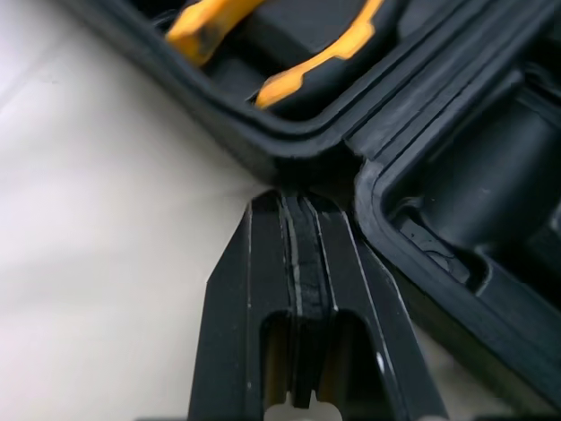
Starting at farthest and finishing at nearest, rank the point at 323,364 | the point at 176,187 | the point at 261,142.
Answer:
the point at 176,187 > the point at 261,142 > the point at 323,364

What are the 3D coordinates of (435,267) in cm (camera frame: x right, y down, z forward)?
(3.1, 1.1, 7.0)

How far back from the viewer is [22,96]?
13.6 cm

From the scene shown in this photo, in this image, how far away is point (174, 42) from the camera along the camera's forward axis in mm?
101

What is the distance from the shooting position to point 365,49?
9.9 cm

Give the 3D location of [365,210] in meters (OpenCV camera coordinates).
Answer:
(0.018, 0.000, 0.073)

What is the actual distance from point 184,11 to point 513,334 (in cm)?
11.8

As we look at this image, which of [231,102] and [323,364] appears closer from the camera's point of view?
[323,364]

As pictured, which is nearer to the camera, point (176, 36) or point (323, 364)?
point (323, 364)

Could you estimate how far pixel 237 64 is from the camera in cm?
12.1

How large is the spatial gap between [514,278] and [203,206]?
84 millimetres

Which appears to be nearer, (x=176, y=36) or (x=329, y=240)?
(x=329, y=240)

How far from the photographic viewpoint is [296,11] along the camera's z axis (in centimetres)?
11.1

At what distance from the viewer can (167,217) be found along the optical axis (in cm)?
10.7

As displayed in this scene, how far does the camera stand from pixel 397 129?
3.36 inches

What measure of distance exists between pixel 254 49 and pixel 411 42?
5.0 centimetres

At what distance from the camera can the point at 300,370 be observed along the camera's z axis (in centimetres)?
6.1

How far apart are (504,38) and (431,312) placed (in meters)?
0.09

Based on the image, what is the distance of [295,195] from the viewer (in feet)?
0.26

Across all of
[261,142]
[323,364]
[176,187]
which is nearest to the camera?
[323,364]

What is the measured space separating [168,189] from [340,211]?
0.06m

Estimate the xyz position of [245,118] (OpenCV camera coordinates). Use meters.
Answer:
(-0.008, -0.022, 0.083)

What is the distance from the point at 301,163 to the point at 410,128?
2.9cm
